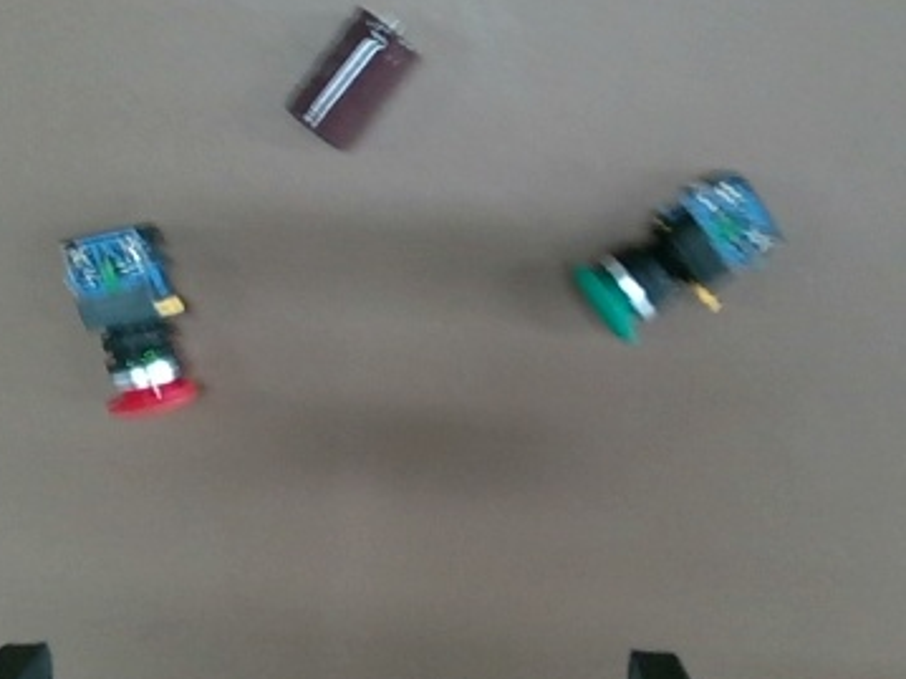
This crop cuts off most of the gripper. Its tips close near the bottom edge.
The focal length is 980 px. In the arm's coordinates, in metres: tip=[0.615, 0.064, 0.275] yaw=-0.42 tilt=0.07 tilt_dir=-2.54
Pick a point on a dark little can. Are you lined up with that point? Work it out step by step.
Dark little can: at (369, 59)
Spot straight below the gripper: (403, 344)
Offset right in the image ≈ -0.010 m
Offset up in the image ≈ 0.121 m
Image right, in the arm's axes = (cos(yaw), sin(yaw)) = (cos(-0.42), sin(-0.42)) = (0.913, -0.408)
Image up, in the arm's axes = (-sin(yaw), cos(yaw)) = (0.408, 0.913)
Move = offset right × image right + offset up × image up = -0.010 × (0.913, -0.408) + 0.121 × (0.408, 0.913) = (0.040, 0.115) m
Target = tip + move = (0.615, 0.064) + (0.040, 0.115) = (0.655, 0.179) m
Distance to move = √(0.040² + 0.115²) = 0.122 m
Lined up (within 0.02 m)? 0.122 ≥ 0.02, so no
